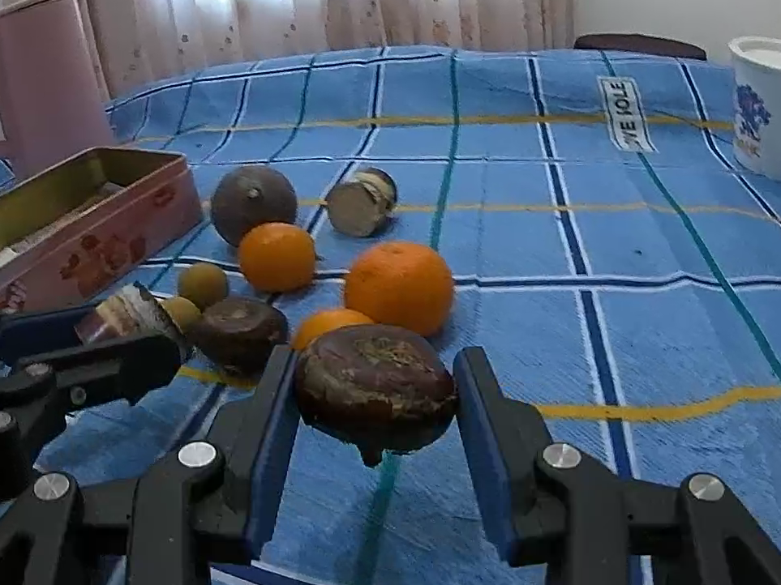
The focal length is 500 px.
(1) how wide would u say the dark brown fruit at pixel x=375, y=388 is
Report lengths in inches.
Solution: I'd put it at 1.3in.
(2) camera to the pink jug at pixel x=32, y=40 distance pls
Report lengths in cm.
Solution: It's about 42.9cm away.
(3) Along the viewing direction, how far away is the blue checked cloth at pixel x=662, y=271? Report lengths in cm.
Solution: The blue checked cloth at pixel x=662, y=271 sits about 21.8cm away.
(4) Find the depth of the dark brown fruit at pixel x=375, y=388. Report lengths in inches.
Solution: 3.9in, roughly.
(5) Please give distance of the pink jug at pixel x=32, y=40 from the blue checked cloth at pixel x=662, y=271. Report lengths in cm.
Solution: It comes to 60.9cm.
